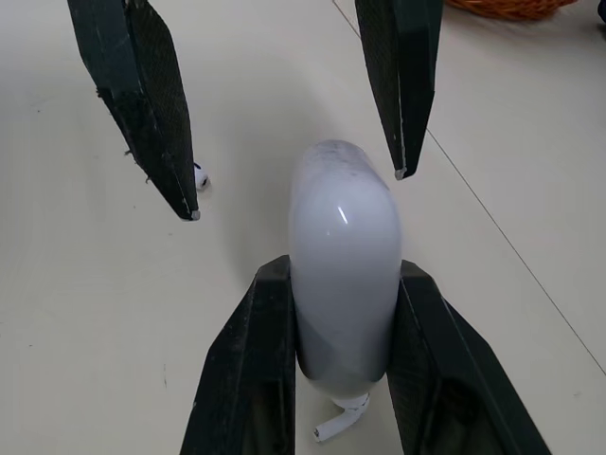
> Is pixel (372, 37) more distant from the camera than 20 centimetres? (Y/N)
N
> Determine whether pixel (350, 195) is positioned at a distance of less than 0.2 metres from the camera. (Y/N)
Y
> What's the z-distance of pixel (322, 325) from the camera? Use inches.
roughly 2.8 inches
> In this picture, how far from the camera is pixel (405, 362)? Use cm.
roughly 6.8 centimetres
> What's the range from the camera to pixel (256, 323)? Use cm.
roughly 6.4 centimetres
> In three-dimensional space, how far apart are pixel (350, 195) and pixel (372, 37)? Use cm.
roughly 5.1 centimetres
